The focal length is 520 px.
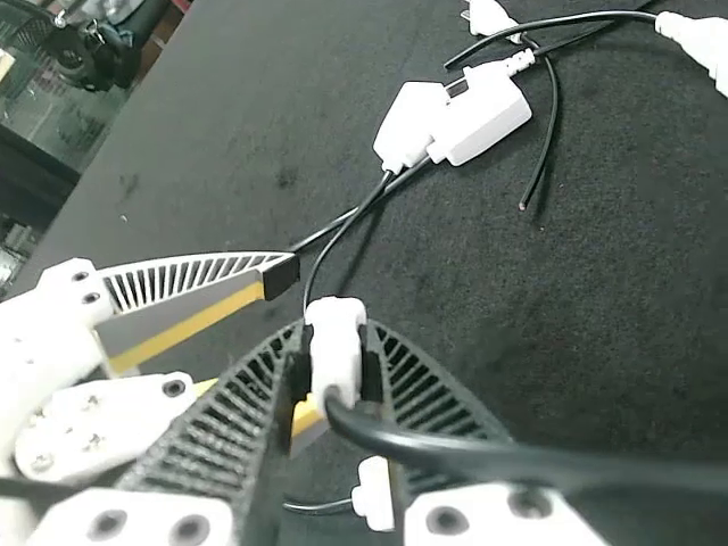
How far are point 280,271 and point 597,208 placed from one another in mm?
148

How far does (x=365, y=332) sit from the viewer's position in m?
0.127

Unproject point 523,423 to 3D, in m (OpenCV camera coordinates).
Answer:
(0.067, 0.064, 0.210)

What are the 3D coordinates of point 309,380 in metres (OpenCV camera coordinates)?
(-0.011, 0.028, 0.123)

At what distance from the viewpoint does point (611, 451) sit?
189mm

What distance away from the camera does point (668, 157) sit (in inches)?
8.82

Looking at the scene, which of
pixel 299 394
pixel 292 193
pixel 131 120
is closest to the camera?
pixel 299 394

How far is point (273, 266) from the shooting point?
17.2 cm

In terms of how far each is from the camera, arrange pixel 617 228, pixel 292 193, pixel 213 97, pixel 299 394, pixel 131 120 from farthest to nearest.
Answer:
pixel 131 120, pixel 213 97, pixel 292 193, pixel 617 228, pixel 299 394

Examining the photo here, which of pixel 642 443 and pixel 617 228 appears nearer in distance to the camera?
pixel 642 443

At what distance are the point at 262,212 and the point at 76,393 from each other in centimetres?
24.7

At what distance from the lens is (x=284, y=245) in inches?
13.39

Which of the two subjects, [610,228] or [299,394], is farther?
[610,228]

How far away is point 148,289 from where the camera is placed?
161mm

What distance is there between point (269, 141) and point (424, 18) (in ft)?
0.476

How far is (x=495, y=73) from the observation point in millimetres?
275

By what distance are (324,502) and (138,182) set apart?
37.1cm

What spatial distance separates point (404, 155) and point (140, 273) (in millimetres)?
179

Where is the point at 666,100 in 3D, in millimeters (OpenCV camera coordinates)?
(140, -75, 236)

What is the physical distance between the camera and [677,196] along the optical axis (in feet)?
0.706

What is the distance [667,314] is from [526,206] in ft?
0.261

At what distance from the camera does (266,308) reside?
1.056 feet

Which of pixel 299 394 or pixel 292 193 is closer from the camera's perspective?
pixel 299 394
